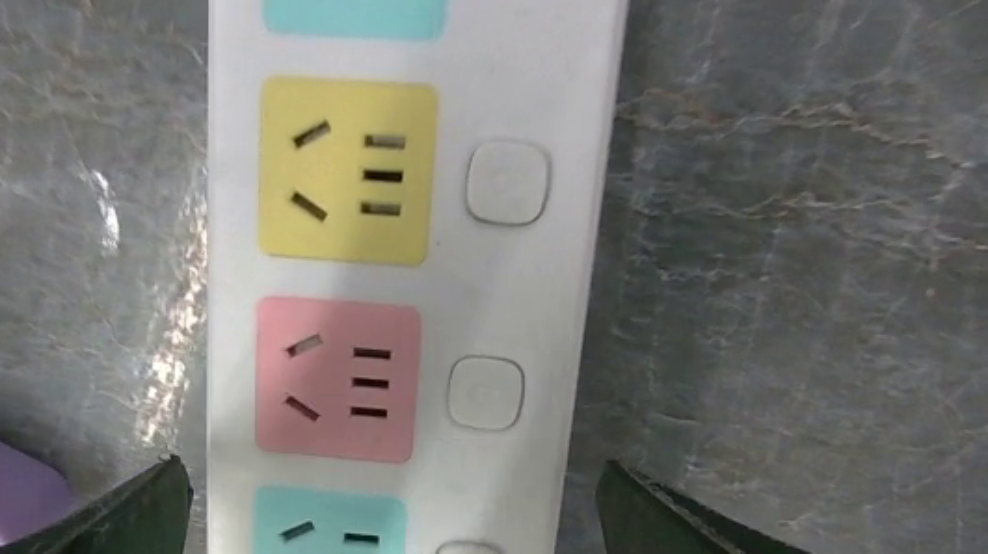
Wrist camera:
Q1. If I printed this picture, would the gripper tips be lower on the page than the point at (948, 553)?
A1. no

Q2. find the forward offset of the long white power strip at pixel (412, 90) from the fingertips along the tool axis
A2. 4.8 centimeters

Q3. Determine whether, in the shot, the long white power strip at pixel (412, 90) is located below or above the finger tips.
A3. above

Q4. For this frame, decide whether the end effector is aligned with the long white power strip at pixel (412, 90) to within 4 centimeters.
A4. no

